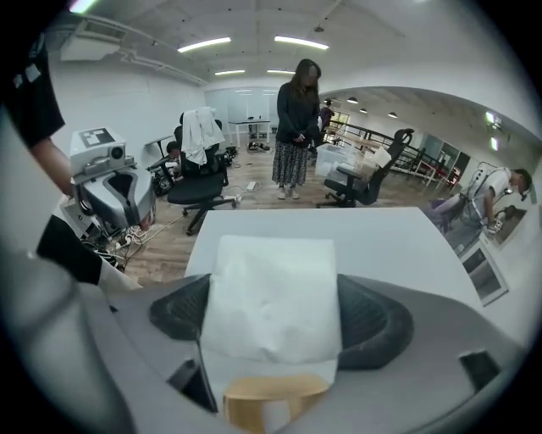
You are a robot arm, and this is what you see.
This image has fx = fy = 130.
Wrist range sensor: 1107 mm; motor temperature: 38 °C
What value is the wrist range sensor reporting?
The wrist range sensor is reporting 1107 mm.
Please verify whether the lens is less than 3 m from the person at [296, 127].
yes
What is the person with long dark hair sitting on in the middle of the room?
Nothing; that person is standing.
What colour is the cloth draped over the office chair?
White.
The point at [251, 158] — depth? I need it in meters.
approx. 2.9 m
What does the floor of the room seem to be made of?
The floor looks like wood or wood-effect planks.
